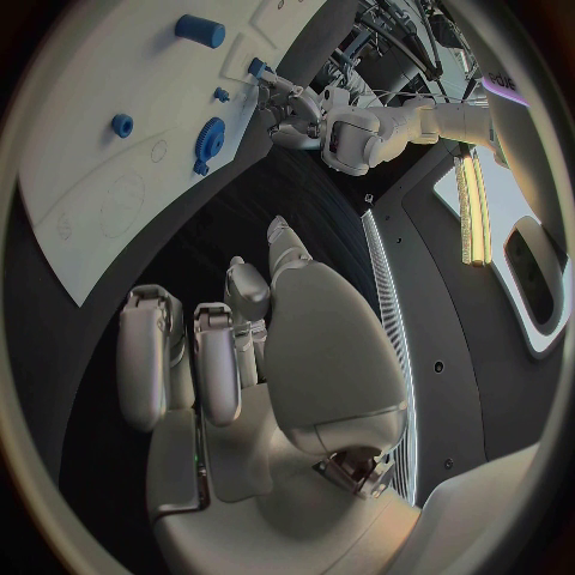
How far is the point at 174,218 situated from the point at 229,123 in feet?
0.605

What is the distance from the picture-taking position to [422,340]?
3.485ft

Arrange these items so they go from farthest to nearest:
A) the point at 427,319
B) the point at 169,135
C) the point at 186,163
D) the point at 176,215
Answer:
the point at 427,319, the point at 176,215, the point at 186,163, the point at 169,135

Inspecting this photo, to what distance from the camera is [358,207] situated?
245.9 cm

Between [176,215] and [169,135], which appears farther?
[176,215]

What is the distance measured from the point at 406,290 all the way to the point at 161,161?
6.185 feet

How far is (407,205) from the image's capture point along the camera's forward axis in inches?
67.65

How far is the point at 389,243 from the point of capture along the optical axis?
5.865 feet

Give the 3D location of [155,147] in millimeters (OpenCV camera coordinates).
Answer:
(-138, -121, 117)

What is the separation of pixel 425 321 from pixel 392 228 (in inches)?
46.48

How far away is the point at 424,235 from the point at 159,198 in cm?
218.0

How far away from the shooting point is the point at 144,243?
8.32 inches

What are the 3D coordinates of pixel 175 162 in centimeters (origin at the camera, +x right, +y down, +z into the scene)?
(-14.6, -13.6, 16.7)

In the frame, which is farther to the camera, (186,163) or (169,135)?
(186,163)

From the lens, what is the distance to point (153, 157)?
124 mm

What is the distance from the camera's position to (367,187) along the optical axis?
90.08 inches

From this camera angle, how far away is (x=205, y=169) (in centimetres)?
22.6

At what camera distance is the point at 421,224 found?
1.457 meters

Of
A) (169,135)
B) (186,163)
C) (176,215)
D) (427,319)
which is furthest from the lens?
(427,319)

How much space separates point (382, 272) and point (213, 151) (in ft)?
6.602

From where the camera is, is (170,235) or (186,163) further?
(170,235)

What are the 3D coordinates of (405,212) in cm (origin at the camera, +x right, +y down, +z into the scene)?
(165.6, -80.5, 172.1)

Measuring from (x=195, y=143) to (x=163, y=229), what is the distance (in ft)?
0.489
